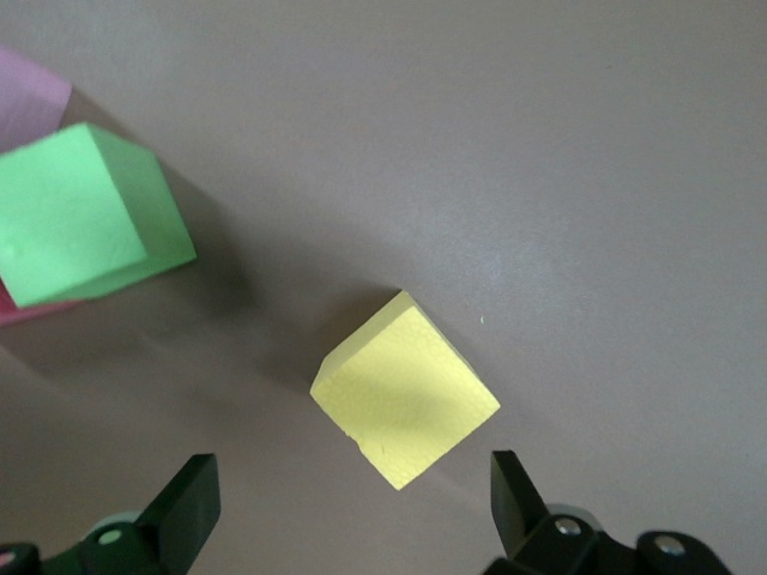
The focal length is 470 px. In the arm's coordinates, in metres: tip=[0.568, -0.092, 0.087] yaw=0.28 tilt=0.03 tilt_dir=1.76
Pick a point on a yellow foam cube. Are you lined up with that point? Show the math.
Yellow foam cube: pixel (396, 386)
Spot straight below the gripper: (359, 428)
Error right in the picture ≈ 0.014 m
Error up in the picture ≈ 0.018 m
Picture right, in the arm's axes = (cos(yaw), sin(yaw)) = (cos(0.28), sin(0.28)) = (0.961, 0.276)
Picture up, in the arm's axes = (-sin(yaw), cos(yaw)) = (-0.276, 0.961)
Move = error right × picture right + error up × picture up = 0.014 × (0.961, 0.276) + 0.018 × (-0.276, 0.961) = (0.008, 0.021) m
Goal = tip + move = (0.568, -0.092) + (0.008, 0.021) = (0.576, -0.071) m
Distance to move = √(0.008² + 0.021²) = 0.022 m
Lined up (within 0.02 m)? 0.022 ≥ 0.02, so no
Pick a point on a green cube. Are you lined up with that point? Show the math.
Green cube: pixel (91, 224)
Spot straight below the gripper: (359, 428)
Error right in the picture ≈ -0.107 m
Error up in the picture ≈ 0.085 m
Picture right, in the arm's axes = (cos(yaw), sin(yaw)) = (cos(0.28), sin(0.28)) = (0.961, 0.276)
Picture up, in the arm's axes = (-sin(yaw), cos(yaw)) = (-0.276, 0.961)
Move = error right × picture right + error up × picture up = -0.107 × (0.961, 0.276) + 0.085 × (-0.276, 0.961) = (-0.126, 0.052) m
Goal = tip + move = (0.568, -0.092) + (-0.126, 0.052) = (0.442, -0.040) m
Distance to move = √((-0.126)² + 0.052²) = 0.136 m
Lined up (within 0.02 m)? 0.136 ≥ 0.02, so no
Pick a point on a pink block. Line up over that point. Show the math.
Pink block: pixel (32, 95)
Spot straight below the gripper: (359, 428)
Error right in the picture ≈ -0.170 m
Error up in the picture ≈ 0.155 m
Picture right, in the arm's axes = (cos(yaw), sin(yaw)) = (cos(0.28), sin(0.28)) = (0.961, 0.276)
Picture up, in the arm's axes = (-sin(yaw), cos(yaw)) = (-0.276, 0.961)
Move = error right × picture right + error up × picture up = -0.170 × (0.961, 0.276) + 0.155 × (-0.276, 0.961) = (-0.206, 0.102) m
Goal = tip + move = (0.568, -0.092) + (-0.206, 0.102) = (0.362, 0.010) m
Distance to move = √((-0.206)² + 0.102²) = 0.230 m
Lined up before moving (within 0.02 m)? 0.230 ≥ 0.02, so no
